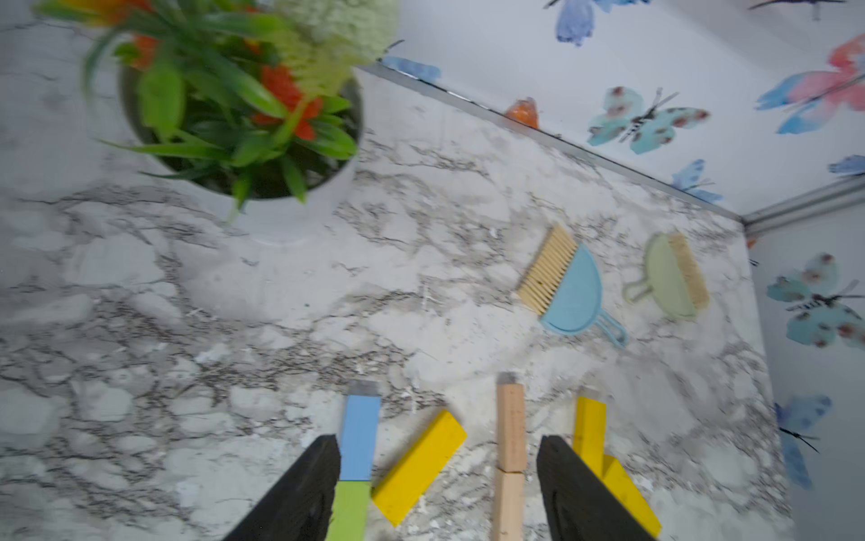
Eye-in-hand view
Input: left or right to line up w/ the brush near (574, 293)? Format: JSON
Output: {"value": "right"}
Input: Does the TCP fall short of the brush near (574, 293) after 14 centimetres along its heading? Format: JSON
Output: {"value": true}
